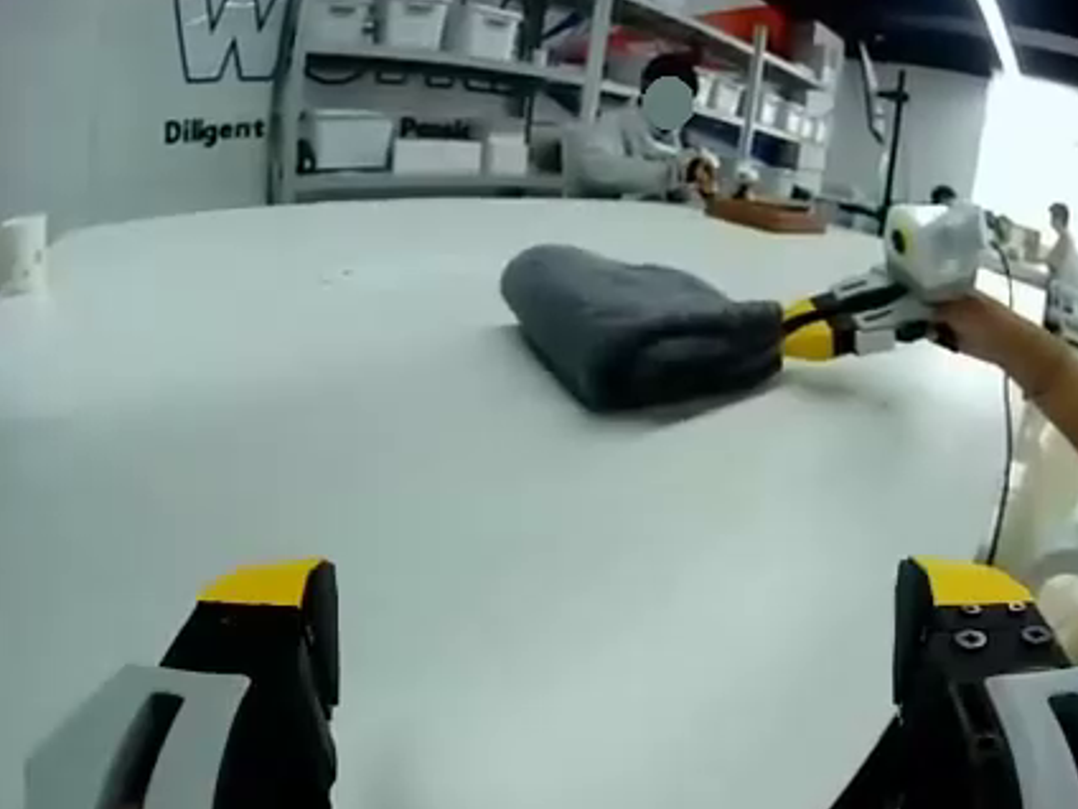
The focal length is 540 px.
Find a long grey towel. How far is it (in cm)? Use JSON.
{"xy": [629, 331], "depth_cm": 32.3}
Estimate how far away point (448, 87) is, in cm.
274.1
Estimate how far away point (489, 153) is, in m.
2.700
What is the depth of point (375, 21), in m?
1.947
